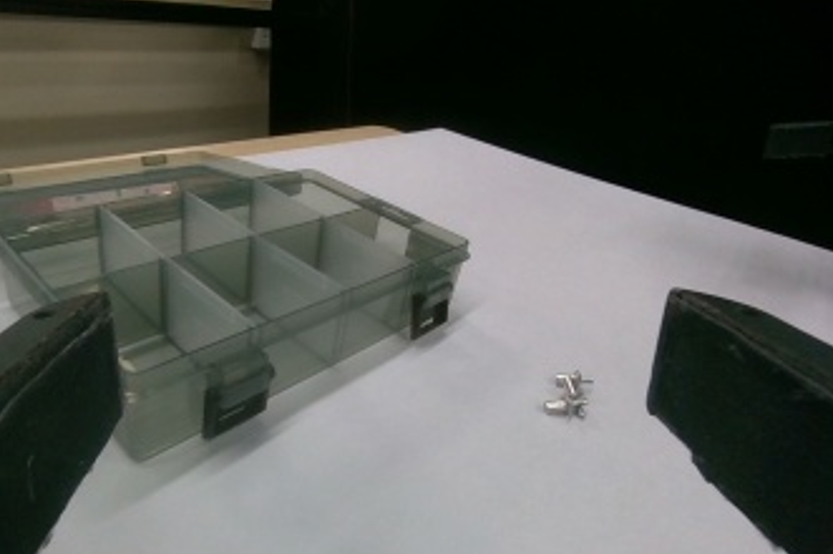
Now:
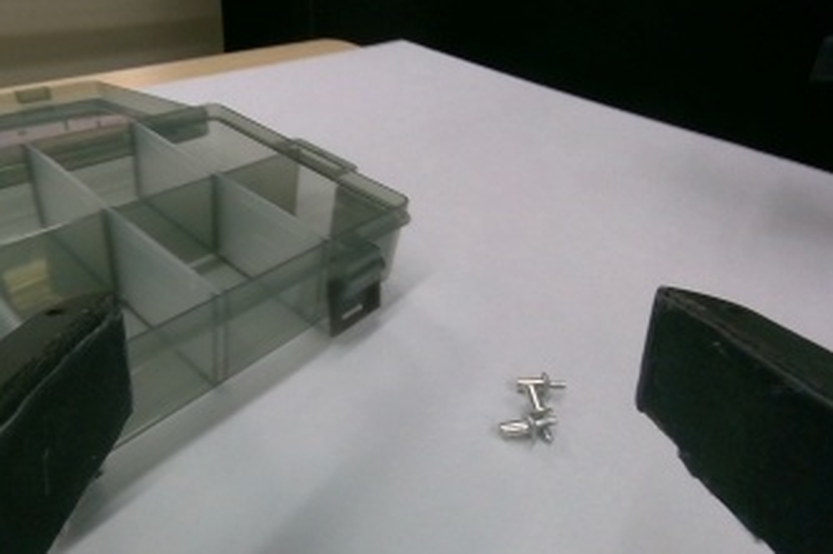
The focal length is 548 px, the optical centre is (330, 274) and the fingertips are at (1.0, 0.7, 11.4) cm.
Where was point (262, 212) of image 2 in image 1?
[360, 244]
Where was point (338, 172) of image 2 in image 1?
[410, 222]
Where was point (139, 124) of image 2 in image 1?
[258, 181]
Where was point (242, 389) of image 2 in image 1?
[350, 369]
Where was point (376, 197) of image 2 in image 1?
[441, 240]
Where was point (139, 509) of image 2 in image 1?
[287, 439]
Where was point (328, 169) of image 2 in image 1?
[402, 220]
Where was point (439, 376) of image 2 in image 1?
[494, 371]
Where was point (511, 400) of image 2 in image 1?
[551, 389]
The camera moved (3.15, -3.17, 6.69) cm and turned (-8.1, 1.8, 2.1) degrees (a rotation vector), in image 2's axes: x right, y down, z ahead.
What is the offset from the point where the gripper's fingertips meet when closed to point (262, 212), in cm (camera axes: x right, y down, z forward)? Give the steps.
Match in image 1: (360, 244)
Lens distortion: small
Corrected for the turn = (360, 244) rotated by (8.1, -1.8, -2.1) degrees = (341, 164)
Parallax in x = 341 - 262 = 79 px
Pixels from centre = 341 - 330 = 11 px
Depth = (focal length · move right - pixels from centre · move ahead) / parallax = (548 · 3.15 - 11 · 6.69) / 79 = (1726.2 - 73.59) / 79 = 1652.61 / 79 = 20.9 cm
Right of the camera = (x - centre x) · depth / focal length = (262 - 330) · 20.9 / 548 = -2.6 cm
Down from the camera = (y - centre y) · depth / focal length = (212 - 274) · 20.9 / 548 = -2.4 cm
From the fingertips = (right, down, depth) - fingertips = (-2.6, -2.4, 20.9) - (1.0, 0.7, 11.4) = (-3.6, -3.1, 9.5) cm
Between the fingers? no
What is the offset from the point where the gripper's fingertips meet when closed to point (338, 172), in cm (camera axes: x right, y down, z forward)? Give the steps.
Match in image 1: (410, 222)
Lens distortion: small
Corrected for the turn = (410, 222) rotated by (8.1, -1.8, -2.1) degrees = (391, 140)
Parallax in x = 391 - 338 = 53 px
Pixels from centre = 391 - 330 = 61 px
Depth = (focal length · move right - pixels from centre · move ahead) / parallax = (548 · 3.15 - 61 · 6.69) / 53 = (1726.2 - 408.09) / 53 = 1318.11 / 53 = 24.9 cm
Right of the camera = (x - centre x) · depth / focal length = (338 - 330) · 24.9 / 548 = 0.4 cm
Down from the camera = (y - centre y) · depth / focal length = (172 - 274) · 24.9 / 548 = -4.6 cm
From the fingertips = (right, down, depth) - fingertips = (0.4, -4.6, 24.9) - (1.0, 0.7, 11.4) = (-0.6, -5.3, 13.5) cm
Between the fingers? no
